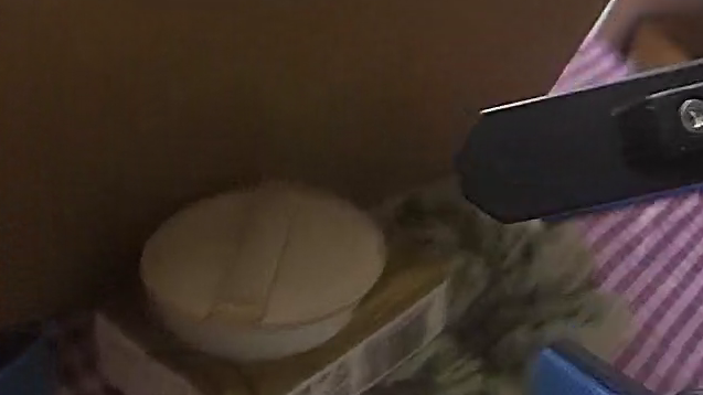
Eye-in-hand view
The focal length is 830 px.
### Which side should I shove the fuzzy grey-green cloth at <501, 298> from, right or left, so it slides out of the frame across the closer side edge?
left

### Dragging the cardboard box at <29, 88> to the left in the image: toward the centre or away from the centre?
away from the centre

